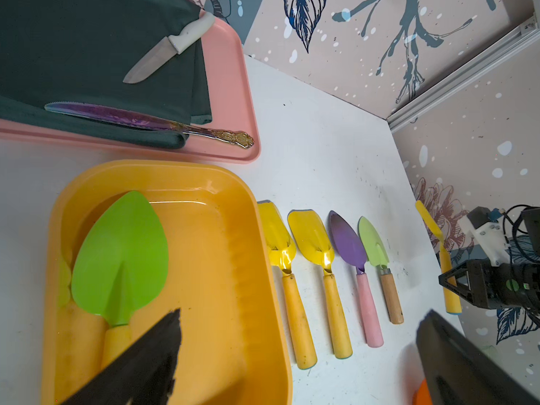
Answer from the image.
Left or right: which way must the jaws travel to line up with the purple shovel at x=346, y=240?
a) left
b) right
b
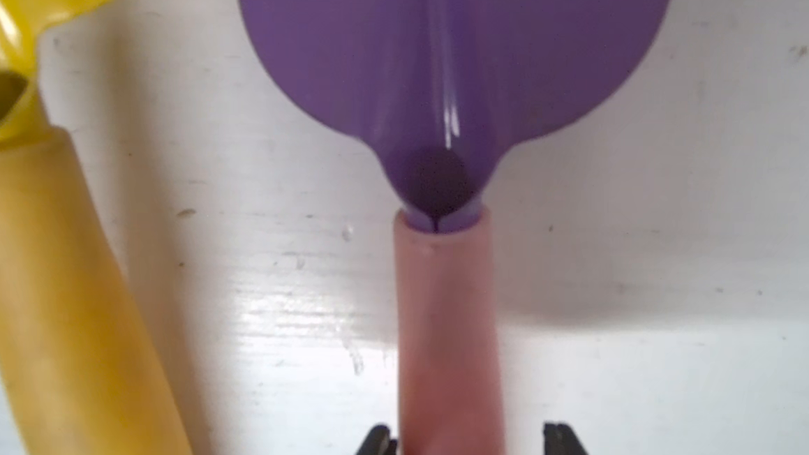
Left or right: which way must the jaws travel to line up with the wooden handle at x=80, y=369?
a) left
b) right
a
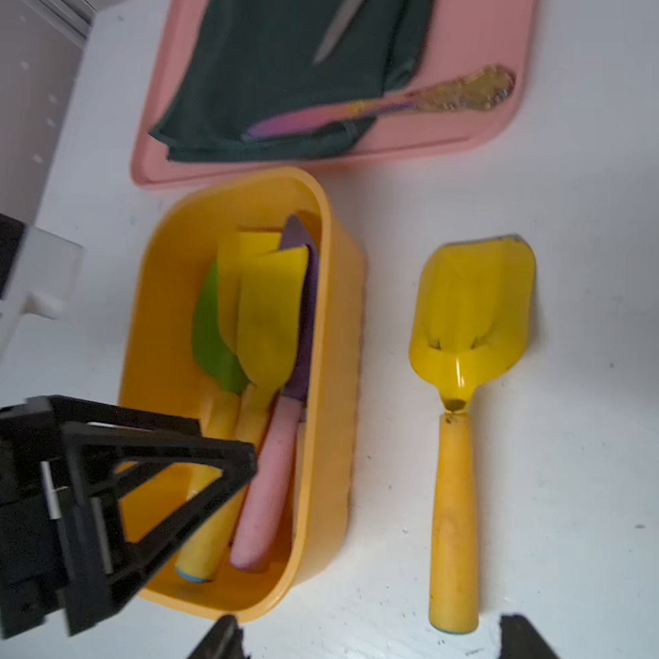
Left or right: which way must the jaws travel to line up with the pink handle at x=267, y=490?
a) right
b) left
b
